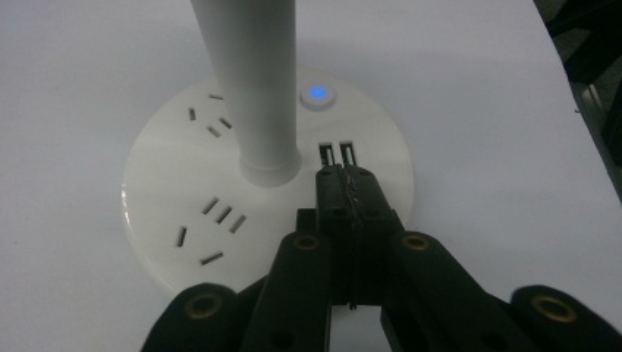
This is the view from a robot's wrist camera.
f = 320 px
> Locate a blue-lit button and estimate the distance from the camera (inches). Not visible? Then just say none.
(316, 93), 5.8 in
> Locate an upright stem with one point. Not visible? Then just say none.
(250, 72)
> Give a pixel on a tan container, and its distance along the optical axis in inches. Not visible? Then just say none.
none
